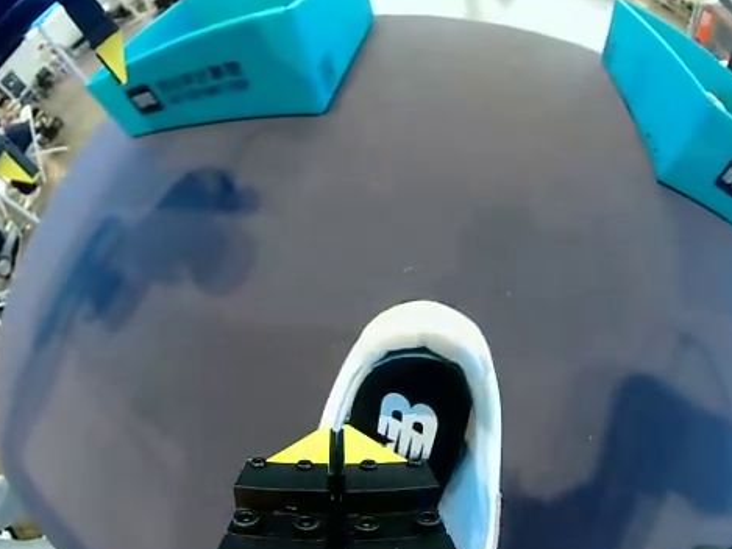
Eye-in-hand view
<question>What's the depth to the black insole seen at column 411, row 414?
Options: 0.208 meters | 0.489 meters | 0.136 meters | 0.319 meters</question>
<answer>0.136 meters</answer>
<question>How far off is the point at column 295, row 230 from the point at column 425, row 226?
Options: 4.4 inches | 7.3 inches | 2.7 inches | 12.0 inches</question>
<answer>4.4 inches</answer>
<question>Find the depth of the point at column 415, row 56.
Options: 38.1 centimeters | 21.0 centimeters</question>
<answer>38.1 centimeters</answer>
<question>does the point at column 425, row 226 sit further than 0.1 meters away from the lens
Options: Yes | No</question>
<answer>Yes</answer>
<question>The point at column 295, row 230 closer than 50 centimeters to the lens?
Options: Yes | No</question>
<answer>Yes</answer>
